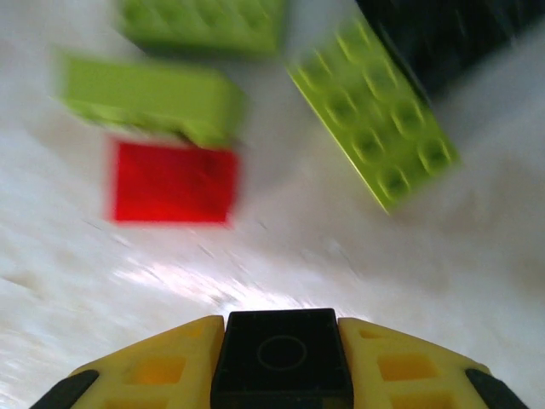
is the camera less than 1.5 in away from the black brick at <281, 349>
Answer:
no
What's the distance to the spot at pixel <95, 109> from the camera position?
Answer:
approx. 4.8 in
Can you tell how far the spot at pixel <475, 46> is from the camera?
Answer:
approx. 4.2 in
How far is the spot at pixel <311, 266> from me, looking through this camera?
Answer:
approx. 5.8 in
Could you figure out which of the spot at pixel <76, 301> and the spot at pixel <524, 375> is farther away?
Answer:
the spot at pixel <76, 301>
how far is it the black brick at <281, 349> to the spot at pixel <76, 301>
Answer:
approx. 5.3 in
